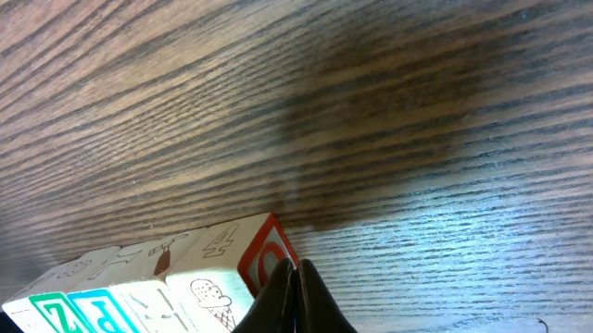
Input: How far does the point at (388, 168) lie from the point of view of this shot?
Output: I'd say 9 centimeters.
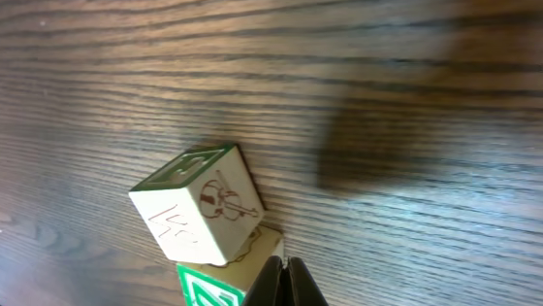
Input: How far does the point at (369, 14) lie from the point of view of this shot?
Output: I'd say 7 centimeters.
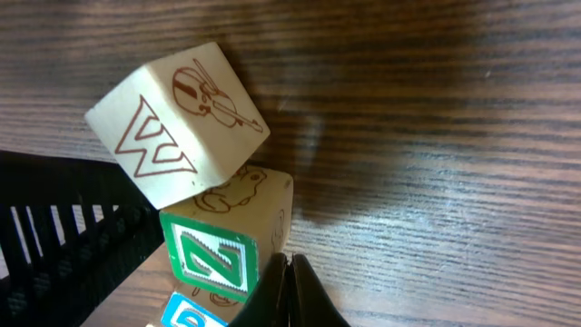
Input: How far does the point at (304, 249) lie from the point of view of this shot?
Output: I'd say 12 centimeters.
